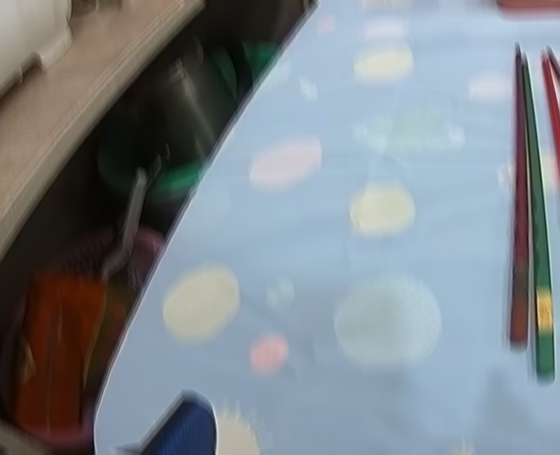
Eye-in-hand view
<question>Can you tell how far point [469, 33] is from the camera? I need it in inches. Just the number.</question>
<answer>14.6</answer>
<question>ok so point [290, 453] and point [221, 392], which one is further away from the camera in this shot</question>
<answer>point [221, 392]</answer>
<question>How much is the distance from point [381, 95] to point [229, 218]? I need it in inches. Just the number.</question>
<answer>5.4</answer>
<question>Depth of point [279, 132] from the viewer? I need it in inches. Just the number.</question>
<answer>14.0</answer>
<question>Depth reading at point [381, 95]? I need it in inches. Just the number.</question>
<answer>13.6</answer>
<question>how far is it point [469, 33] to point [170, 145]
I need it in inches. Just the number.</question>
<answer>16.9</answer>
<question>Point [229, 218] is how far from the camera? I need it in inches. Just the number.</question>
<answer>12.3</answer>
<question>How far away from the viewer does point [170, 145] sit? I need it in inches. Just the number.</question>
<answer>26.7</answer>
